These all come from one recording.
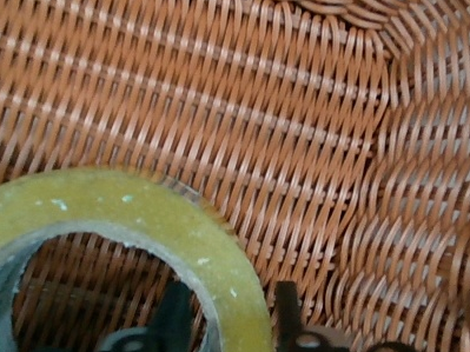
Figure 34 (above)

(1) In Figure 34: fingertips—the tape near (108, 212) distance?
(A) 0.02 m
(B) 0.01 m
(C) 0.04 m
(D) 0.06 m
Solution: (D) 0.06 m
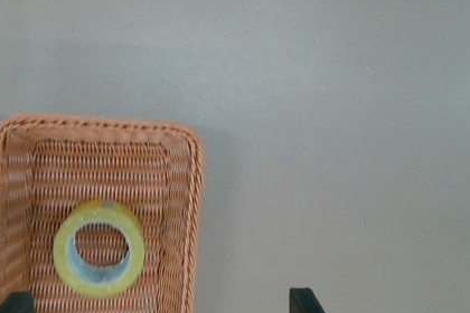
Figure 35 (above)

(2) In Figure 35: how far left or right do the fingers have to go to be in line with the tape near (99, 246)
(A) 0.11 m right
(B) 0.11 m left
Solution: (B) 0.11 m left
